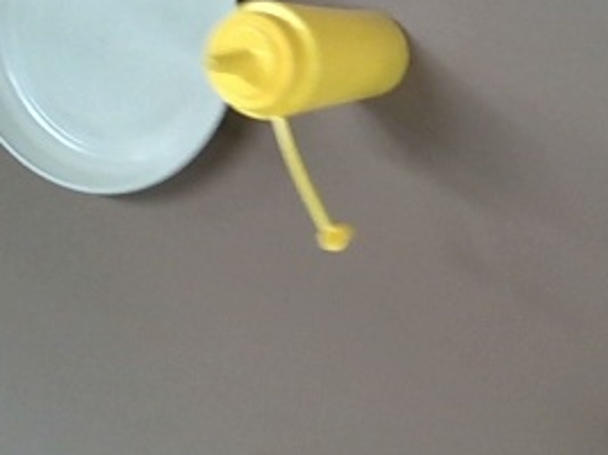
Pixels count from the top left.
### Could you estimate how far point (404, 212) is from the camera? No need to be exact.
49 cm

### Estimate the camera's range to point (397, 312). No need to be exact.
51 cm

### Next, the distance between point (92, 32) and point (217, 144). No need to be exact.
10 cm

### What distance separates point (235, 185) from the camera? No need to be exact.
53 cm

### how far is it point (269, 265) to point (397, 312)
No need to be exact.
8 cm

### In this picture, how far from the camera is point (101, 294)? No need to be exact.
59 cm

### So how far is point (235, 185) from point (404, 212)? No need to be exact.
11 cm

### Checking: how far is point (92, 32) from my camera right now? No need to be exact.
54 cm

